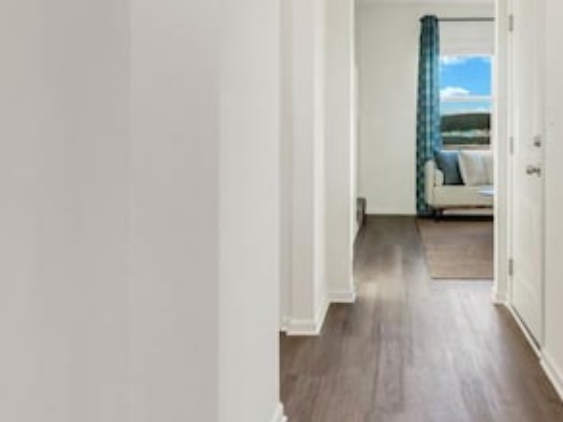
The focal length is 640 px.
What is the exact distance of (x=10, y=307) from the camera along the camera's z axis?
1.14 m

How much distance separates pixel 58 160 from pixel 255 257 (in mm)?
841

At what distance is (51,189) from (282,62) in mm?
2372

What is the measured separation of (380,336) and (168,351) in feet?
6.45

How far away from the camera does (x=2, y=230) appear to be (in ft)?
3.62

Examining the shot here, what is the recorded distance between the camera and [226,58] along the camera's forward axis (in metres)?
1.55

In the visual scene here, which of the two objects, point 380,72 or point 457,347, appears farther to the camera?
point 380,72

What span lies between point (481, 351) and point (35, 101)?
2.48 m

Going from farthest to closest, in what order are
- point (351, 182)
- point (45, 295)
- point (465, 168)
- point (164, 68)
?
point (465, 168) → point (351, 182) → point (164, 68) → point (45, 295)

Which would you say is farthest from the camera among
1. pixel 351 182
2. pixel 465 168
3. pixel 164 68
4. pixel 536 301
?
pixel 465 168

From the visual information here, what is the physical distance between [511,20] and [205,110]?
2.64 metres

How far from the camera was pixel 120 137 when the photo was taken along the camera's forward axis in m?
1.51

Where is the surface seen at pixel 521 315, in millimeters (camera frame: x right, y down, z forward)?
(1314, 572, 3405)

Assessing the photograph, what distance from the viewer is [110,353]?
151 cm

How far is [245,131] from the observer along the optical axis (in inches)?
71.4

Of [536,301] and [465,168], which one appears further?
[465,168]

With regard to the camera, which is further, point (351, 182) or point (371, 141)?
point (371, 141)

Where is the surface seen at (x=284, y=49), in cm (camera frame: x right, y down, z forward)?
(2, -87, 345)

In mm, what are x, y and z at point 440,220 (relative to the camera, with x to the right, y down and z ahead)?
(1929, 118, 7586)

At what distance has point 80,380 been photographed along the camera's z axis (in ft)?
4.53

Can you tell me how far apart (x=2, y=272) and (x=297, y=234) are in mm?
2392

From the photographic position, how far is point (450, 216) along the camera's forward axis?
7781 millimetres

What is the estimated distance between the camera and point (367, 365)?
2948 mm
